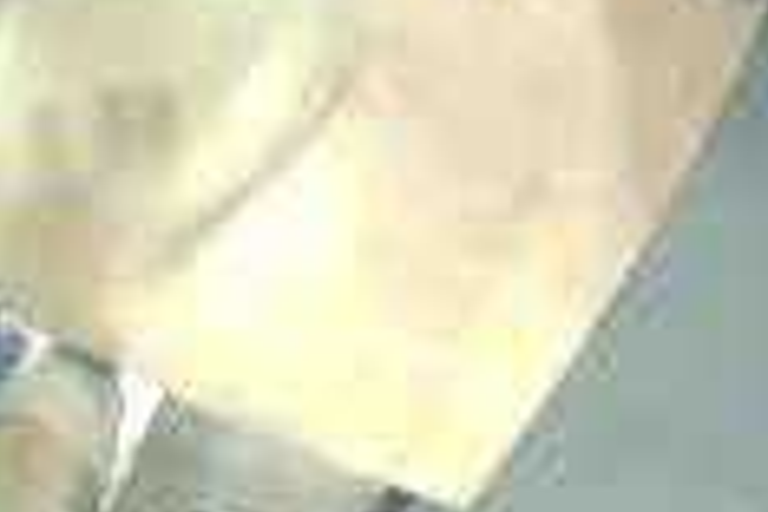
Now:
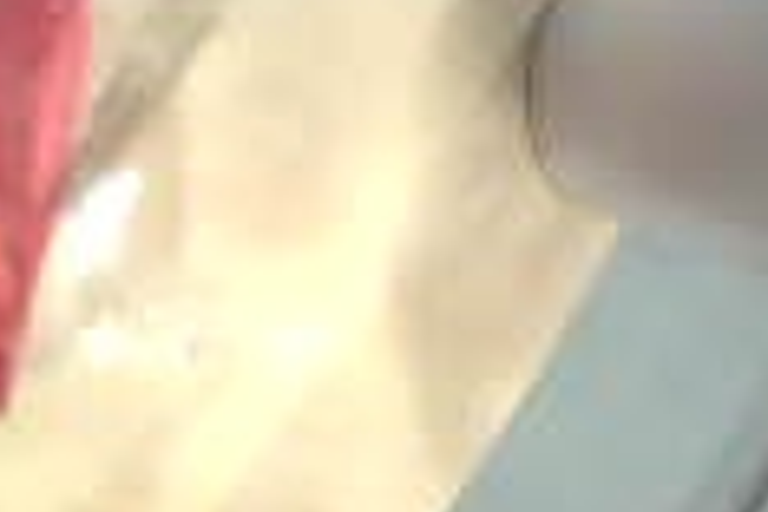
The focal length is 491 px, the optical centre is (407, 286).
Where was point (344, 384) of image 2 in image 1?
[564, 50]
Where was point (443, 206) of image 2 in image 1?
out of view
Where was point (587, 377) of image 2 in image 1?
[735, 284]
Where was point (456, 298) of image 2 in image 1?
[641, 18]
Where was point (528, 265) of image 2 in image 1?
[691, 19]
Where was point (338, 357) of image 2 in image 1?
[561, 24]
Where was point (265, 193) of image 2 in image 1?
out of view
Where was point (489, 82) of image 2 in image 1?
out of view
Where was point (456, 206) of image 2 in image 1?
out of view
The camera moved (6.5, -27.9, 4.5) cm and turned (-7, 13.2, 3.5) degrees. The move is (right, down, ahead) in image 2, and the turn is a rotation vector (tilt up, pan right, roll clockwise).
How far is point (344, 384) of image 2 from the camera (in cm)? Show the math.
Same point in image 1: (564, 50)
Lens distortion: too large to triangulate
Depth by eye ≈ 28.5 cm
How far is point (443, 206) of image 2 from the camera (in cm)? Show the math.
Same point in image 1: out of view, so can't triangulate
Depth by eye ≈ 27.6 cm
